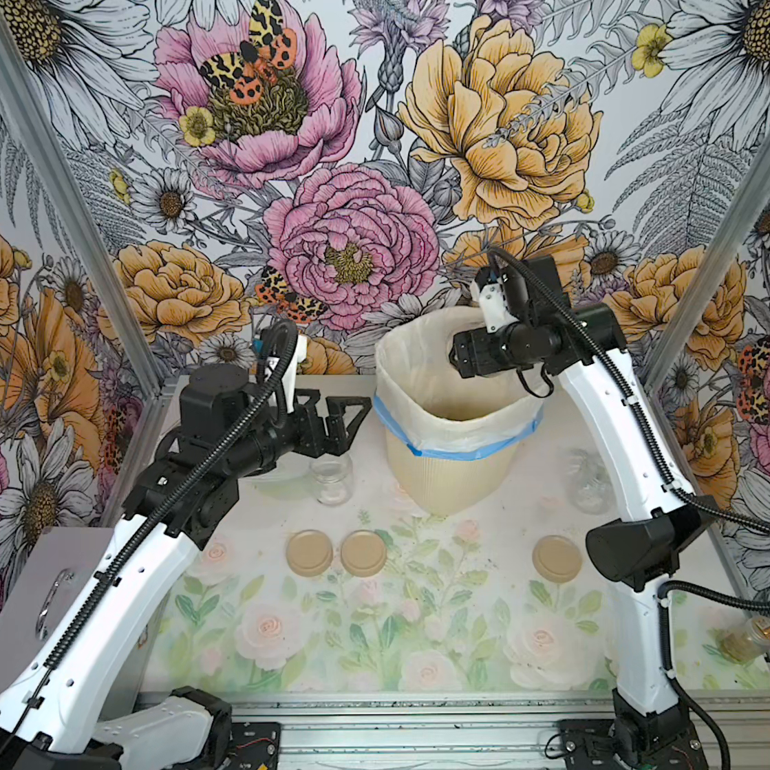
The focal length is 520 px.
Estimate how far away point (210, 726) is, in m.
0.645
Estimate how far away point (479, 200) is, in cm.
94.6
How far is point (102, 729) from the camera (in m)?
0.504
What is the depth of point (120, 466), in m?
1.130
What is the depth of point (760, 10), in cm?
74.4
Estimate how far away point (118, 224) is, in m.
0.973
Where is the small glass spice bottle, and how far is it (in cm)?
(748, 638), 78.9 cm
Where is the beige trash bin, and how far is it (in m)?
(435, 484), 0.849 m
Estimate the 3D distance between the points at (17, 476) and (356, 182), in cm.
73.5
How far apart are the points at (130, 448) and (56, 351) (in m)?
0.321
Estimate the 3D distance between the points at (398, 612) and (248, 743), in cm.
29.4
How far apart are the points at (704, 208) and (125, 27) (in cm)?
100.0
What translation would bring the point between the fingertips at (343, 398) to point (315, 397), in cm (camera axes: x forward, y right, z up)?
2.5, -3.9, 0.3
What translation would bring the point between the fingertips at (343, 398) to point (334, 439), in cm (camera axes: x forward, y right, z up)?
-8.5, -0.4, -5.1
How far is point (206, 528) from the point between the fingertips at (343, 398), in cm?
25.8
